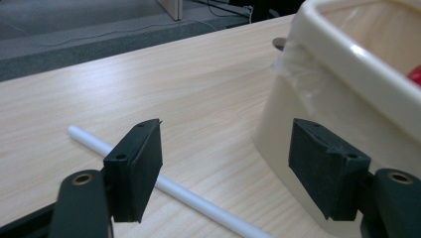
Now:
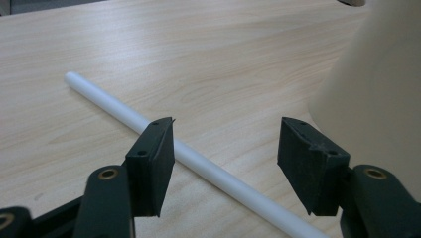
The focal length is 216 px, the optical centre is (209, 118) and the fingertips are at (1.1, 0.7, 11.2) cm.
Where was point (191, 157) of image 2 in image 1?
[166, 183]
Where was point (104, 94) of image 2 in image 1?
[98, 141]
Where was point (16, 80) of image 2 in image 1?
[27, 135]
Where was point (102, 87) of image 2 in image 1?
[96, 135]
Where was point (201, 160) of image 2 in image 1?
[174, 185]
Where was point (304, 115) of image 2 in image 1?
[250, 145]
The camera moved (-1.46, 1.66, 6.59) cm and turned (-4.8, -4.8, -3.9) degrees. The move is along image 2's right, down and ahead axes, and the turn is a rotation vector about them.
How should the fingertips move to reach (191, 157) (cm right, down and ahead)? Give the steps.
In image 1: (166, 183)
Lens distortion: small
Corrected for the turn = (166, 183) rotated by (4.8, 4.8, 3.9) degrees = (182, 161)
Shift in x = 182 - 191 = -9 px, too small to triangulate
Depth ≈ 14.5 cm
Right of the camera = (x - centre x) * depth / focal length = (191 - 209) * 14.5 / 216 = -1.2 cm
Down from the camera = (y - centre y) * depth / focal length = (157 - 118) * 14.5 / 216 = 2.6 cm
From the fingertips = (right, down, depth) - fingertips = (-1.2, 2.6, 14.5) - (1.1, 0.7, 11.2) = (-2.3, 1.9, 3.3) cm
Between the fingers? no
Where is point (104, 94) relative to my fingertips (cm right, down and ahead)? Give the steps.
In image 1: (98, 141)
Lens distortion: small
Corrected for the turn = (98, 141) rotated by (4.8, 4.8, 3.9) degrees = (120, 116)
Shift in y = 116 - 94 = 22 px
Pixels from centre = 116 - 118 = -2 px
Depth = (focal length * move down - pixels from centre * move ahead) / shift = (216 * 1.66 - (-2) * 6.59) / 22 = (358.56 - (-13.18)) / 22 = 371.74 / 22 = 16.9 cm
Right of the camera = (x - centre x) * depth / focal length = (104 - 209) * 16.9 / 216 = -8.2 cm
Down from the camera = (y - centre y) * depth / focal length = (94 - 118) * 16.9 / 216 = -1.9 cm
From the fingertips = (right, down, depth) - fingertips = (-8.2, -1.9, 16.9) - (1.1, 0.7, 11.2) = (-9.3, -2.6, 5.7) cm
Between the fingers? no
